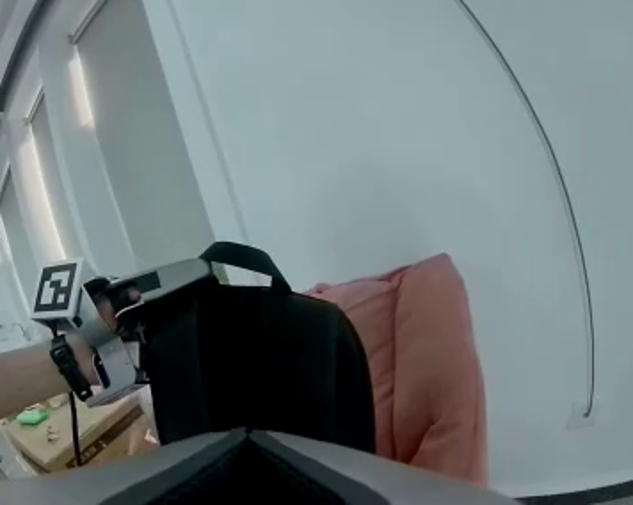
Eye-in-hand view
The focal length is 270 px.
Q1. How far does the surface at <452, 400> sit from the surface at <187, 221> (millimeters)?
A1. 1066 millimeters.

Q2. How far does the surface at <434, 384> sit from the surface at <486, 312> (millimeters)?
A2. 250 millimeters.

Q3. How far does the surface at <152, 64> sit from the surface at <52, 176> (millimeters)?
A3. 1291 millimeters.

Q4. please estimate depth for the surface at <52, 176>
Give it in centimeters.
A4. 137.2 centimeters.

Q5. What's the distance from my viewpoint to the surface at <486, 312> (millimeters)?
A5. 579 millimeters.

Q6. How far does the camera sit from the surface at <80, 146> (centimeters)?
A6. 106.2 centimeters.

